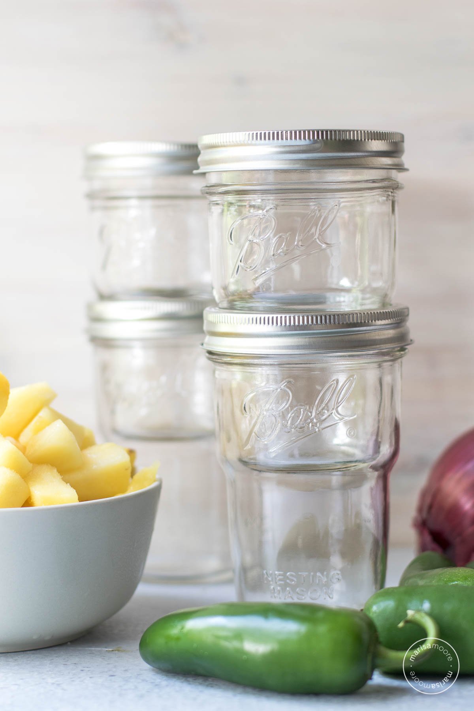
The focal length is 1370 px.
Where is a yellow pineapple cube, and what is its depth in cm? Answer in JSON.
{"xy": [49, 419], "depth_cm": 60.5}
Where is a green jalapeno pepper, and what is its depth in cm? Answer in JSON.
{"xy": [274, 645], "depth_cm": 53.8}
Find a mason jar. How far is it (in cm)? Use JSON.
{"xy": [308, 447], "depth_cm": 61.3}
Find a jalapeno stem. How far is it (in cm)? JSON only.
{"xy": [421, 650], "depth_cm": 53.6}
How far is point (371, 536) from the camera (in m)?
0.638
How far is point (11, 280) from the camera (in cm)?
77.2
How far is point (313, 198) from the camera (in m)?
0.618
